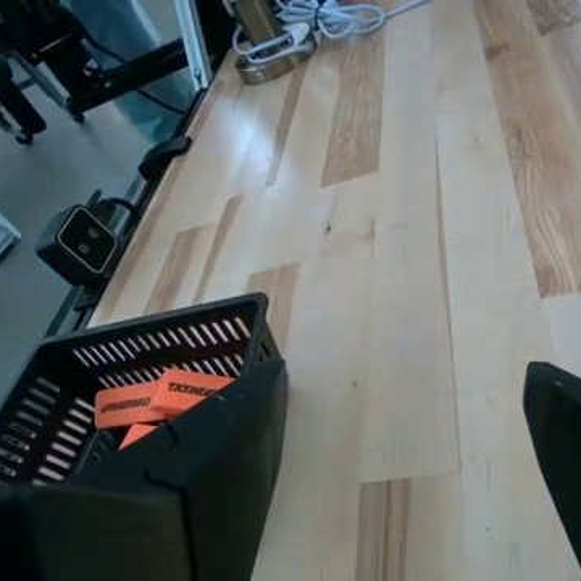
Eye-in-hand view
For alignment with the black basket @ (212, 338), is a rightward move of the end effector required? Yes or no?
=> no
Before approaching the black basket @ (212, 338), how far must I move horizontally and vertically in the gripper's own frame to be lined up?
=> 84mm left / 59mm down
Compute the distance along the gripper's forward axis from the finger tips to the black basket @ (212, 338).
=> 143mm
